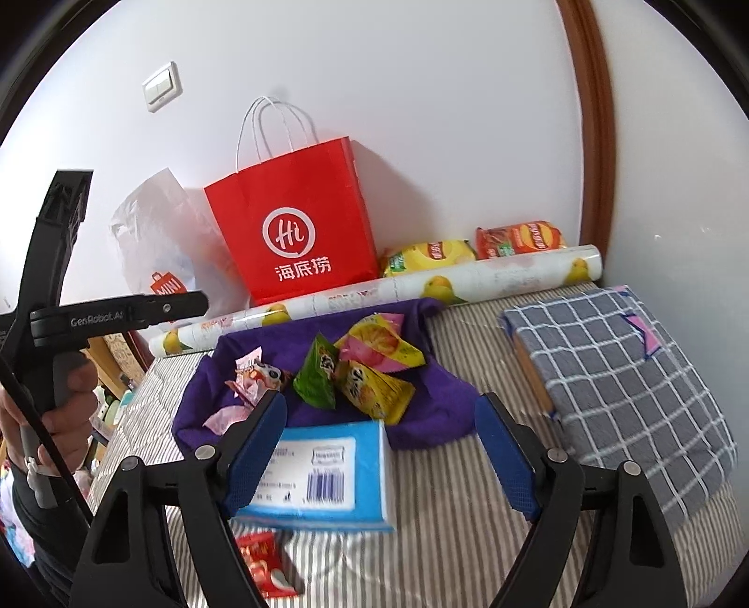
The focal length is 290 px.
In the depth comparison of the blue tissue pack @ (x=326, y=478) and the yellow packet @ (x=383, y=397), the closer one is the blue tissue pack.
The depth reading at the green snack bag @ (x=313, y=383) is 31 centimeters.
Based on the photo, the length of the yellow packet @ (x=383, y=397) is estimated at 8 centimeters.
